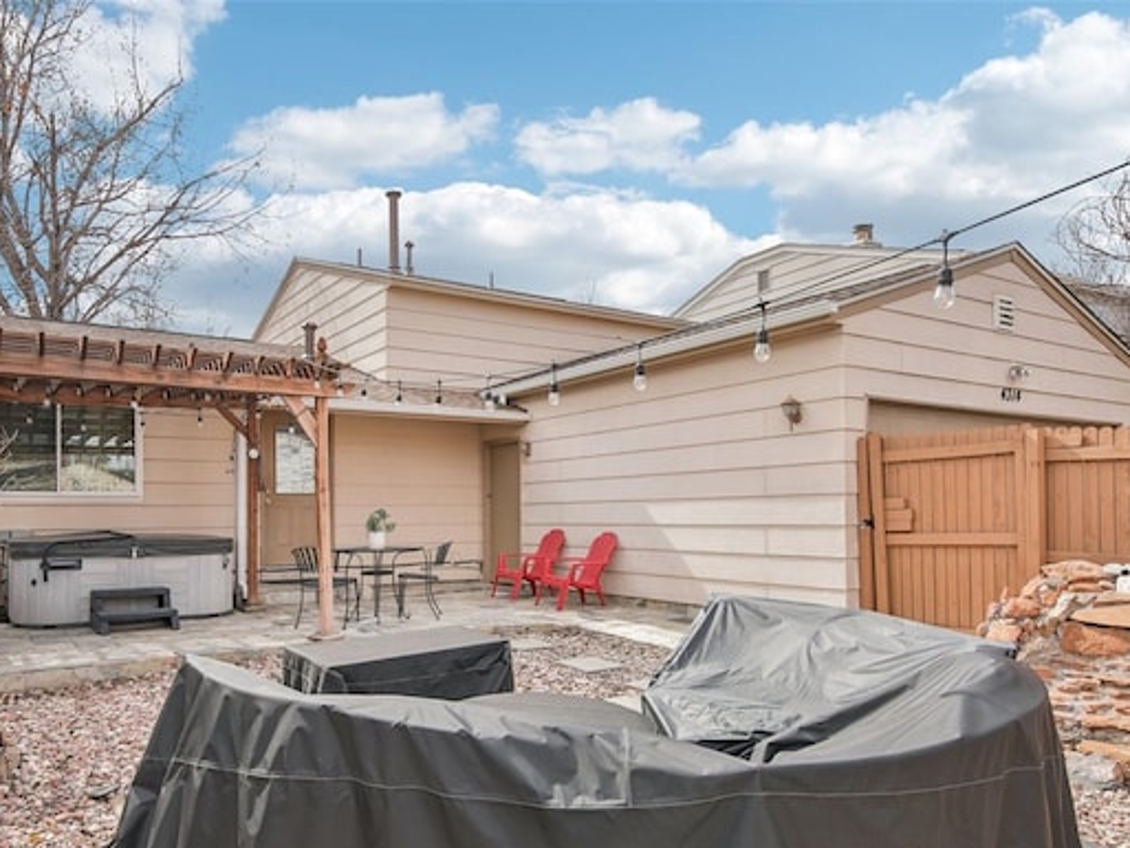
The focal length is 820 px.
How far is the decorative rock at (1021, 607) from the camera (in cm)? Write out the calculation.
Edges: (1001, 606), (1042, 609)
Actual span: about 22.5 cm
Apparent span = sqrt((1042 - 1001)^2 + (609 - 606)^2) = 41 px
Depth = focal length * actual span / apparent span = 820 * 22.5 / 41 = 450.0 cm
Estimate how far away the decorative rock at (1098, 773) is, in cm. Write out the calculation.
Edges: (1067, 768), (1124, 776)
Actual span: about 26.0 cm
Apparent span = sqrt((1124 - 1067)^2 + (776 - 768)^2) = 58 px
Depth = focal length * actual span / apparent span = 820 * 26.0 / 58 = 367.6 cm
